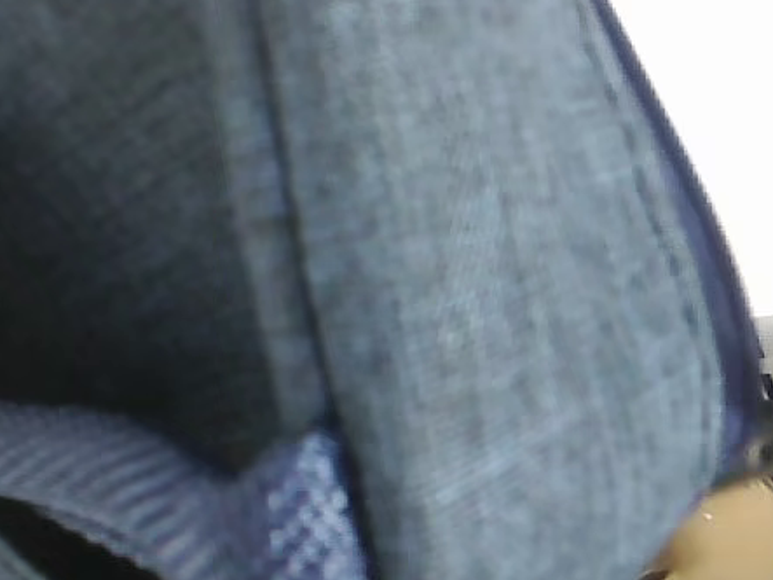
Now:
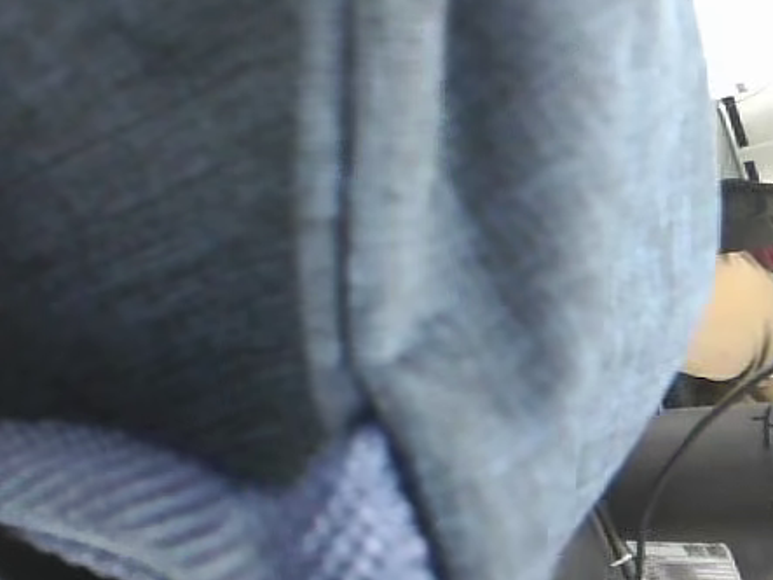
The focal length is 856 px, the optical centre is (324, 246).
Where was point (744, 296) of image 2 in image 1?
[765, 524]
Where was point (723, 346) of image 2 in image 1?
out of view
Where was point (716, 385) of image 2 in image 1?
out of view
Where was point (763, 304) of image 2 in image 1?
out of view
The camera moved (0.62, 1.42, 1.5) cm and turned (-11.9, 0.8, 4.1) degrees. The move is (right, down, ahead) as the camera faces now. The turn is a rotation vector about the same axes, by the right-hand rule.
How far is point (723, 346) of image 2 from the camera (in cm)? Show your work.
Match in image 1: out of view, so can't triangulate
Estimated depth: about 132.5 cm
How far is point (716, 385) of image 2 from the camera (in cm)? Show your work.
Match in image 1: out of view, so can't triangulate
Estimated depth: about 138.9 cm
